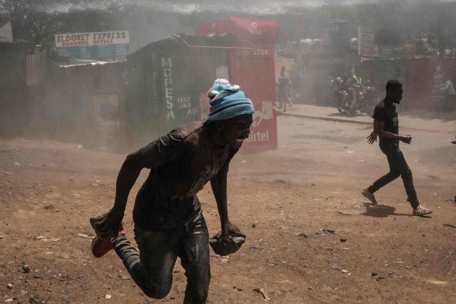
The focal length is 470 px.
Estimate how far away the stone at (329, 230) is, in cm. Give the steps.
Opposite edges: (321, 230), (336, 232)
Real span ~ 16.0 cm
Span in the image = sqrt((336 - 321)**2 + (232 - 230)**2) = 15 px
Distance = focal length * real span / span in the image = 470 * 16.0 / 15 = 501.3 cm
